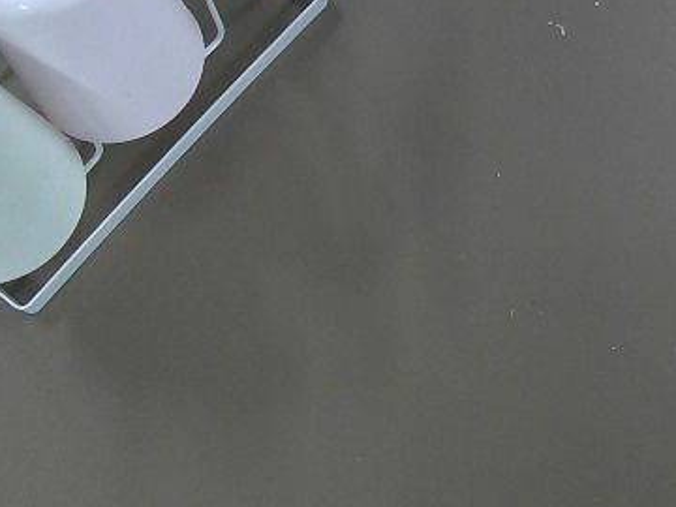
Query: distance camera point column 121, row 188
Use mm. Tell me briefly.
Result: Seen from the camera, point column 121, row 188 lies at a depth of 457mm.
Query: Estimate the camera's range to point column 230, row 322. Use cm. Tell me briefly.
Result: Point column 230, row 322 appears at a camera distance of 44.2cm.
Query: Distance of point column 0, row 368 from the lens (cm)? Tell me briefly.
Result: The estimated depth of point column 0, row 368 from the camera is 43.7cm.
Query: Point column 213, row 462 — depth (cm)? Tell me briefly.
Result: The distance from the camera to point column 213, row 462 is 42.6cm.
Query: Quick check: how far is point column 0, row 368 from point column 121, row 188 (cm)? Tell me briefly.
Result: The segment joining point column 0, row 368 and point column 121, row 188 has a length of 10.6cm.
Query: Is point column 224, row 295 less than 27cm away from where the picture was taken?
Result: No.
